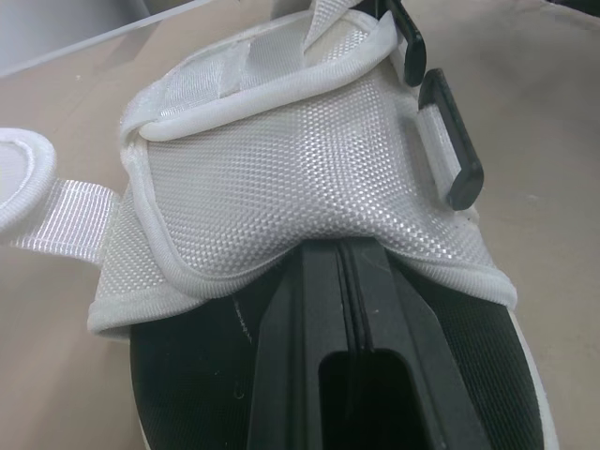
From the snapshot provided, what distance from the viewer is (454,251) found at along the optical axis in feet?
0.278

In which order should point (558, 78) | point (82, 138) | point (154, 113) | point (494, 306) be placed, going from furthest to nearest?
point (82, 138), point (558, 78), point (154, 113), point (494, 306)

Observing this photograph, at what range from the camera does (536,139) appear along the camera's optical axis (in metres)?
0.146

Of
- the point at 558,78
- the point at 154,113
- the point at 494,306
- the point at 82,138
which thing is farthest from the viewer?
the point at 82,138

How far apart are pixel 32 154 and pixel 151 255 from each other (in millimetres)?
54

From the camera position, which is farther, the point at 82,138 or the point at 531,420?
the point at 82,138

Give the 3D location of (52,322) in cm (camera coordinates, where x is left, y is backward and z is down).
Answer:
(9.9, -14.5, 3.8)

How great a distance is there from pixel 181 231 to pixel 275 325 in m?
0.044

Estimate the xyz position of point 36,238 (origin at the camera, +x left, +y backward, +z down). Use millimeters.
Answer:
(87, -119, 4)

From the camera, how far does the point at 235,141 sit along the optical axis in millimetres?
103

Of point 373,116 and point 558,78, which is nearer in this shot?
point 373,116

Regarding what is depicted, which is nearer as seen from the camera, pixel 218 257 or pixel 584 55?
pixel 218 257

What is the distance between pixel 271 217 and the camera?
0.082m

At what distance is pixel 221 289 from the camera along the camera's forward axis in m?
0.088

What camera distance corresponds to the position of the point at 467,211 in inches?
3.66

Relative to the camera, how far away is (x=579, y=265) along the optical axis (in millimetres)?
103

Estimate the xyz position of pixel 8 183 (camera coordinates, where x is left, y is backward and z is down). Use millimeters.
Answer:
(88, -110, -13)

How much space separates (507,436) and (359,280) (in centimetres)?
4.6

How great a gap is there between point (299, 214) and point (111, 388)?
8.9cm

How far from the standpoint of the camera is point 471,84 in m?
0.189

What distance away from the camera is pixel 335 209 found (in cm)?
7.8

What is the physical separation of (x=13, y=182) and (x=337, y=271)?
0.105 meters
